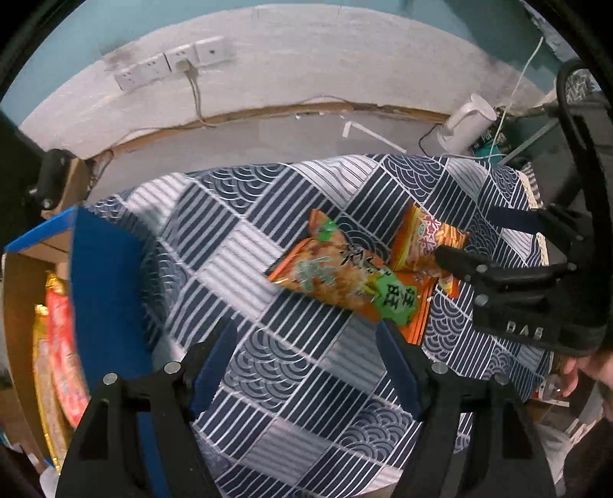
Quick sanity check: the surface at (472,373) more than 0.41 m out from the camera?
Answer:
no
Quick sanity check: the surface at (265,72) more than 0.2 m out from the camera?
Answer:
yes
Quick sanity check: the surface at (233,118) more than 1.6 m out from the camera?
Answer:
no
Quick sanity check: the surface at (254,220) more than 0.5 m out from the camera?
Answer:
no
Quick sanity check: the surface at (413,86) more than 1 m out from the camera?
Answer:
no
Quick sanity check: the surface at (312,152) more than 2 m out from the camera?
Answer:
no
